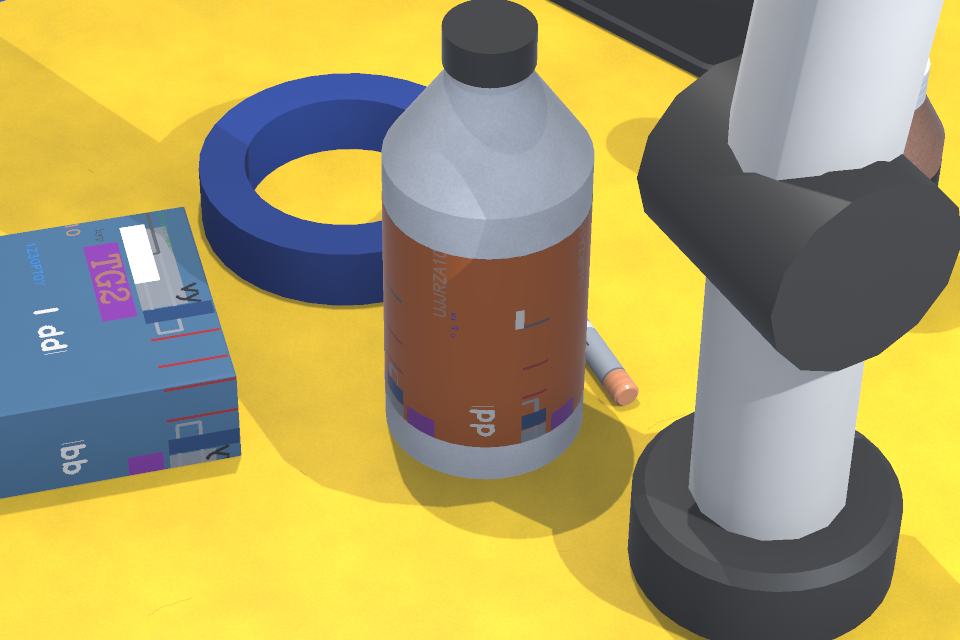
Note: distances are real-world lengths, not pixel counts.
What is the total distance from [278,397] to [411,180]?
0.425 ft

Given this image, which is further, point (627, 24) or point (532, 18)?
point (627, 24)

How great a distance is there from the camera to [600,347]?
3.261 feet

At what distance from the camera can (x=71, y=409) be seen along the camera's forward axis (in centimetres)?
93.0

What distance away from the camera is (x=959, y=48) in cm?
114.9

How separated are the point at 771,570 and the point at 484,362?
118mm

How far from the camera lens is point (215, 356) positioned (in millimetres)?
946

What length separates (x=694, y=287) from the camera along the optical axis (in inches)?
40.71

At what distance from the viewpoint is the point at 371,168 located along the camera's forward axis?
108.5cm

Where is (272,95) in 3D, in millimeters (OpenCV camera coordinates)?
(-79, -86, 1080)

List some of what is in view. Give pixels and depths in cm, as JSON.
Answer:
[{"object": "bottle", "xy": [486, 255], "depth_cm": 89.2}]

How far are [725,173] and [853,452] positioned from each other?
14.6 centimetres

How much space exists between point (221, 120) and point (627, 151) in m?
0.158

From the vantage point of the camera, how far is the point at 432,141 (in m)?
0.886

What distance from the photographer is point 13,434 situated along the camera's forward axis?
0.930m

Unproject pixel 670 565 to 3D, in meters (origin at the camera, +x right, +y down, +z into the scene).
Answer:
(0.060, 0.077, 0.890)

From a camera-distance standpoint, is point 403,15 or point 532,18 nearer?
point 532,18

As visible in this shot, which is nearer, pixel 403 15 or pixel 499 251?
pixel 499 251
